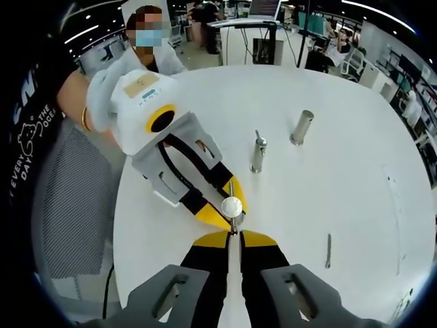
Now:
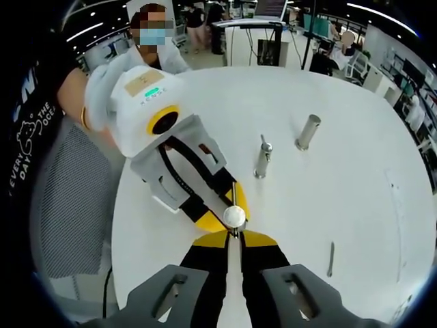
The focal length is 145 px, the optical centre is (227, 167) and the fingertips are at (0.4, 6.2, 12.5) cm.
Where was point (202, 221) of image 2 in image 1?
[201, 213]
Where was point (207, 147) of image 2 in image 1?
[203, 143]
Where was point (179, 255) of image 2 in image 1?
[180, 255]
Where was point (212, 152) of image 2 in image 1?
[209, 148]
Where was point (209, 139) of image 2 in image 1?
[206, 135]
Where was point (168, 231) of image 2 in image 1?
[169, 226]
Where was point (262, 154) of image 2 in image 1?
[257, 148]
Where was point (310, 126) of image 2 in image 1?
[303, 121]
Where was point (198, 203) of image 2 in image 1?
[197, 196]
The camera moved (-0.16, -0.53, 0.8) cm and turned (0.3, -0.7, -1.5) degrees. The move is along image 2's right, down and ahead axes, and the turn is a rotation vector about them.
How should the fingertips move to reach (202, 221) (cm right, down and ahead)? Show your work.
Same point in image 1: (201, 213)
Lens distortion: small
Without the rotation = (201, 213) rotated by (-0.3, 0.7, 1.5) degrees = (202, 213)
Shift in y = 213 - 221 = -8 px, too small to triangulate
Depth by eye: about 13.3 cm
Right of the camera: about -2.4 cm
Down from the camera: about 5.3 cm
From the fingertips = (right, down, depth) - fingertips = (-2.4, 5.3, 13.3) - (0.4, 6.2, 12.5) = (-2.8, -0.9, 0.8) cm
Between the fingers? maybe
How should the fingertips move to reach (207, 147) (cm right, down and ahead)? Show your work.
Same point in image 1: (203, 143)
Lens distortion: small
Without the rotation = (203, 143) rotated by (-0.3, 0.7, 1.5) degrees = (205, 143)
Shift in y = 143 - 147 = -4 px, too small to triangulate
Depth by eye: about 14.5 cm
Right of the camera = (x - centre x) * depth / focal length = (207 - 227) * 14.5 / 145 = -2.0 cm
Down from the camera = (y - centre y) * depth / focal length = (147 - 167) * 14.5 / 145 = -2.0 cm
From the fingertips = (right, down, depth) - fingertips = (-2.0, -2.0, 14.5) - (0.4, 6.2, 12.5) = (-2.4, -8.2, 2.0) cm
Between the fingers? no
